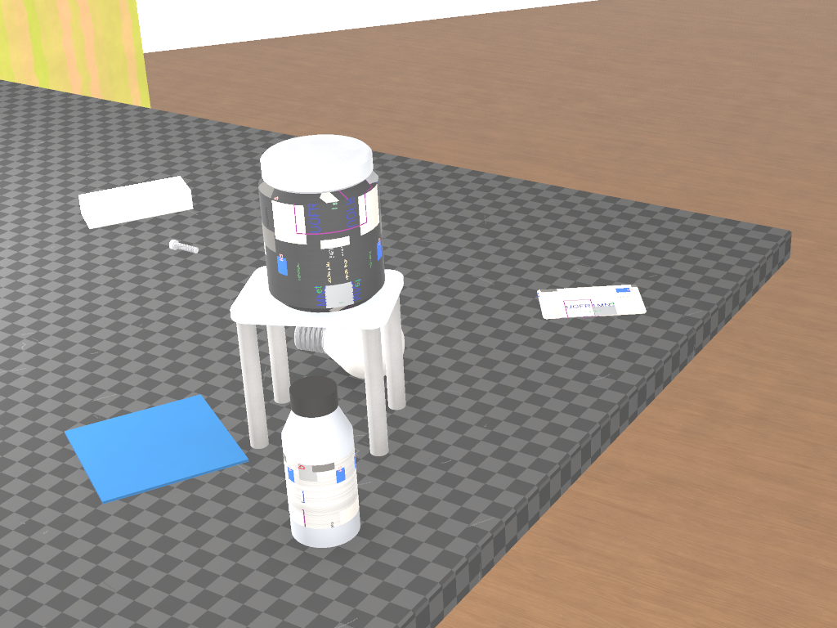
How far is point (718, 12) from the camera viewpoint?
453.5 cm

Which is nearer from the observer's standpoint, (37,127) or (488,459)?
(488,459)

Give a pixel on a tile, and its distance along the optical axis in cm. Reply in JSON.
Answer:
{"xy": [154, 448], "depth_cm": 106.7}

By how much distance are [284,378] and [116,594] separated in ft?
0.803

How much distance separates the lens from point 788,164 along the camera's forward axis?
133.95 inches

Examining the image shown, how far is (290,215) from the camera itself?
0.974m

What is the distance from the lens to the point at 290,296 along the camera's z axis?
3.297 feet

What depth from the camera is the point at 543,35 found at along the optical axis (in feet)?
14.459

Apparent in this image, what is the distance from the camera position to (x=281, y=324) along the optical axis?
3.316 ft

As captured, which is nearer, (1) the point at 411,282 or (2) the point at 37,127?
(1) the point at 411,282

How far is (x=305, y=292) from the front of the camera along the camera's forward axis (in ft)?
3.273

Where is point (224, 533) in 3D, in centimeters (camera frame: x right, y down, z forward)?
(-12.8, 14.5, 97.3)

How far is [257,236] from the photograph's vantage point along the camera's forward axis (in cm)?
140.2

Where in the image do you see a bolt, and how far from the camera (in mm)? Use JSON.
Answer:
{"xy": [182, 246], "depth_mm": 1375}

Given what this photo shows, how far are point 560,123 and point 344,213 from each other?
2.810m

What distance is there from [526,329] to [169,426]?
304mm

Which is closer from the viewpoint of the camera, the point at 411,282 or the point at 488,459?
the point at 488,459

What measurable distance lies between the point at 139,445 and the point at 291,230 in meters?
0.213

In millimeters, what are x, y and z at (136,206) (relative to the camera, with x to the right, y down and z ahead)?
(-276, -105, 1446)
